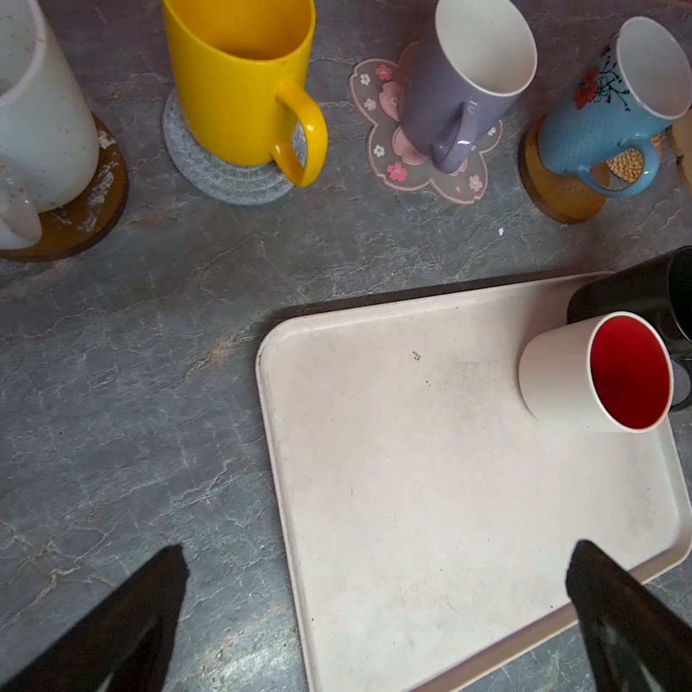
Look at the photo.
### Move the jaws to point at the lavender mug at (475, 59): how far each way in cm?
I'd say 8.6 cm to the right and 14.2 cm up.

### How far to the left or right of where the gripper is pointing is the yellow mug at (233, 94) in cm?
Close to 8.2 cm to the left.

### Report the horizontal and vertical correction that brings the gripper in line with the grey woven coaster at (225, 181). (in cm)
I'd say 11.2 cm to the left and 5.8 cm up.

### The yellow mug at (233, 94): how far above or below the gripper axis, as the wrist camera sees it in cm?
Move 10.6 cm up.

